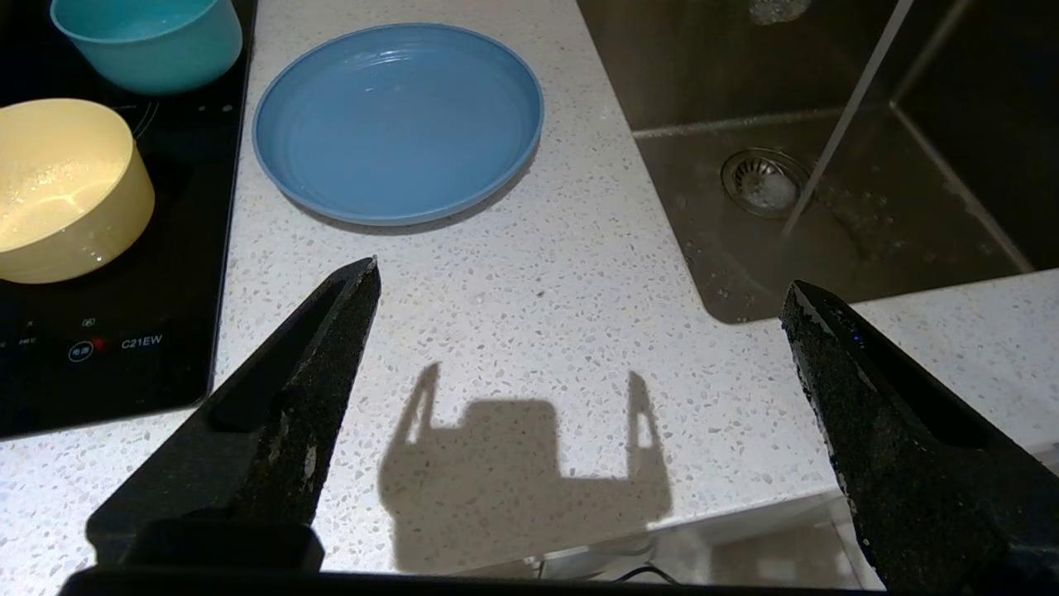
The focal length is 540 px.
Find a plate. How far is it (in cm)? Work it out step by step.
Pixel: (399, 122)
Endpoints: (255, 124), (542, 124)
Size in pixels = 542 - 255 = 287 px
Actual size ≈ 19.6 cm
Distance from the camera = focal length · actual size / size in pixels = 540 · 19.6 / 287 = 36.9 cm
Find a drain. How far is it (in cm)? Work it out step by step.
Pixel: (763, 175)
Endpoints: (725, 162), (797, 198)
Size in pixels = √((797 - 725)² + (198 - 162)²) = 80 px
Actual size ≈ 10.2 cm
Distance from the camera = focal length · actual size / size in pixels = 540 · 10.2 / 80 = 68.8 cm
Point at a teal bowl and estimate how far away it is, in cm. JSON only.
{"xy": [160, 46], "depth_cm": 37.0}
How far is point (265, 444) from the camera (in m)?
0.074
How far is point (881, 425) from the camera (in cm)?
8.5
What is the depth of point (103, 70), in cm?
38.1
